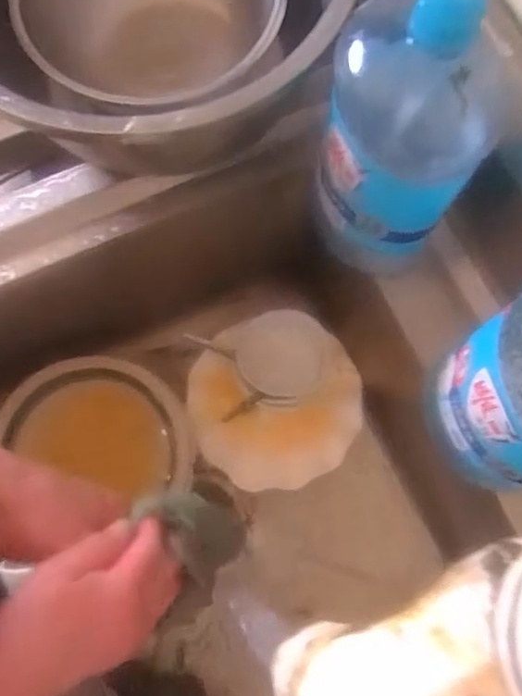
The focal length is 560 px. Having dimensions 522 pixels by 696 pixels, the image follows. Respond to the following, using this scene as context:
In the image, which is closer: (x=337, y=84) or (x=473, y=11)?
(x=473, y=11)

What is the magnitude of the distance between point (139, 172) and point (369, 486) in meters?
0.448

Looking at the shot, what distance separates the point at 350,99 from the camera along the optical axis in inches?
15.10

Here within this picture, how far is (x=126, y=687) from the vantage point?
0.612 metres

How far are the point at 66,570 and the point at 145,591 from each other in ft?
0.190

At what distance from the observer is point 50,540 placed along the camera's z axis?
367 millimetres

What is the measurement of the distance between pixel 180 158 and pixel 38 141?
0.449ft

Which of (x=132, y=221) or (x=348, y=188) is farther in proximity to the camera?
(x=132, y=221)

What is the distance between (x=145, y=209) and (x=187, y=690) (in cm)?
51.6

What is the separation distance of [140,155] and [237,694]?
1.862 feet

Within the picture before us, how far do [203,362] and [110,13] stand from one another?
38.0cm

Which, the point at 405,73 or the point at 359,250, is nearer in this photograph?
the point at 405,73

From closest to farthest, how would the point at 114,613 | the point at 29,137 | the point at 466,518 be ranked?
the point at 114,613 → the point at 29,137 → the point at 466,518

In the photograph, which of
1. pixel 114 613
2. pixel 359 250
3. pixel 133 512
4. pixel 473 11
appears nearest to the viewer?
pixel 473 11

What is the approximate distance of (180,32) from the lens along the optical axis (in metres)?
0.552

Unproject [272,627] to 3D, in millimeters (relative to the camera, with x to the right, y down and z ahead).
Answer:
(14, 322, 637)

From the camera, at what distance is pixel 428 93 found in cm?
33.9

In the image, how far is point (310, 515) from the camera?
0.684 meters

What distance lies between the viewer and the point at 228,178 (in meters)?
0.519

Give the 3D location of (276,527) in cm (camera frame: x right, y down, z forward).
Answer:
(1.9, 22.0, 68.1)

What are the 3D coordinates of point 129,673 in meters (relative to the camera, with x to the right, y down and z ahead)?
(-0.147, 0.363, 0.618)

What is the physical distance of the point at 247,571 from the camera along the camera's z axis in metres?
0.663

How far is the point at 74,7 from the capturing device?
1.732ft
